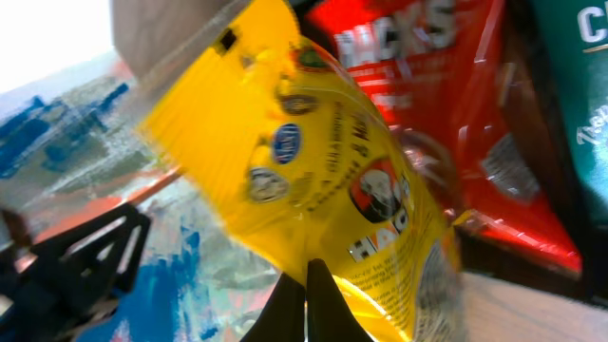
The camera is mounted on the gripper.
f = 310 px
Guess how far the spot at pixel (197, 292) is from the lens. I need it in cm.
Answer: approximately 110.5 cm
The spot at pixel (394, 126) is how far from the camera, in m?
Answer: approximately 0.167 m
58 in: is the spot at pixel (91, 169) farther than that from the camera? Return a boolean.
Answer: false
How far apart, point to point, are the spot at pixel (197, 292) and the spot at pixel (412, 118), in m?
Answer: approximately 1.141 m
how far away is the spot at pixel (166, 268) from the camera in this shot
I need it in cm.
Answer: approximately 105.3 cm
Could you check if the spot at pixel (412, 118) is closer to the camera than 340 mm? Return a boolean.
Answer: true
